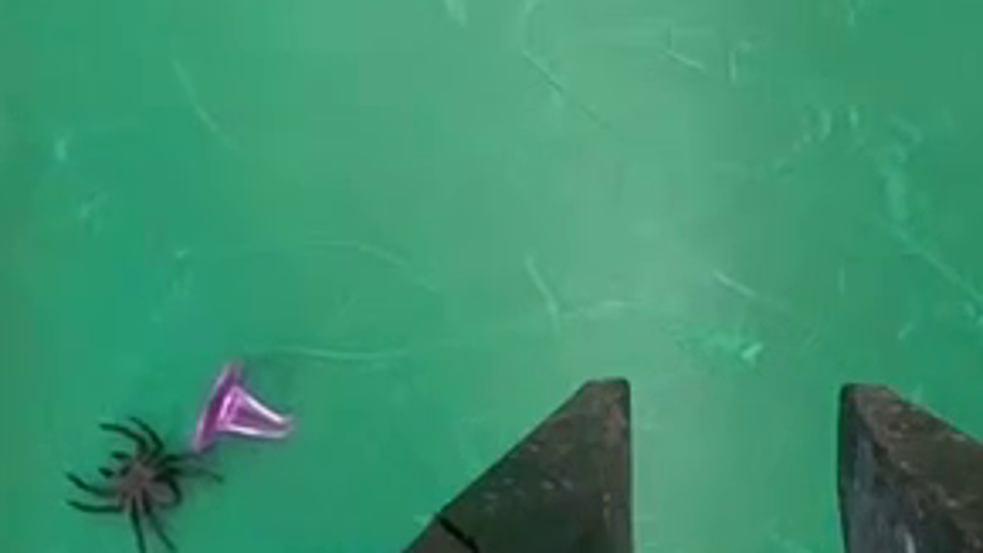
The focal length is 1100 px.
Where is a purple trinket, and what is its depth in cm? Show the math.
Pixel: (242, 405)
Endpoints: (200, 453), (259, 398)
Size in pixels = sqrt((259 - 200)**2 + (453 - 398)**2) = 81 px
True size ~ 2.0 cm
Depth = focal length * true size / size in pixels = 1100 * 2.0 / 81 = 27.2 cm
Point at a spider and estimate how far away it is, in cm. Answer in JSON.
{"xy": [147, 486], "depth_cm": 26.7}
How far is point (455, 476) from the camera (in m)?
0.282
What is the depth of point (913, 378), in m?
0.310
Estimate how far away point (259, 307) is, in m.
0.282
